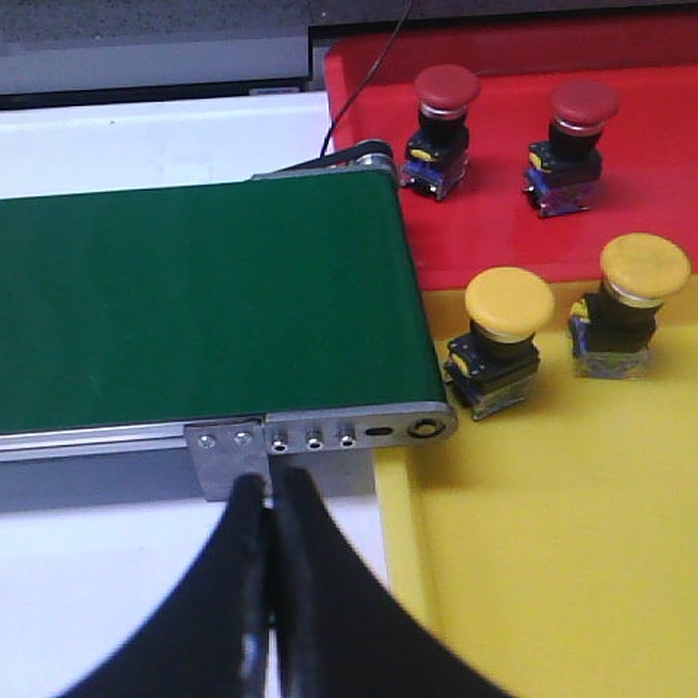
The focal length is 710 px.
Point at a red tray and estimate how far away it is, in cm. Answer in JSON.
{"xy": [669, 149], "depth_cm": 48.4}
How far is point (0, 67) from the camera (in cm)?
54.5
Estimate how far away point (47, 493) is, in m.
0.360
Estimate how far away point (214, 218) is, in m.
0.371
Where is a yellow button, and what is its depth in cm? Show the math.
Pixel: (508, 298)
Edge pixels: (481, 273), (537, 329)
Size in pixels = sqrt((537 - 481)^2 + (329 - 273)^2) = 79 px
True size: about 3.5 cm
Depth = focal length * true size / size in pixels = 710 * 3.5 / 79 = 31.5 cm
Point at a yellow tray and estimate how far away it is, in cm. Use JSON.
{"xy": [562, 537], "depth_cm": 32.5}
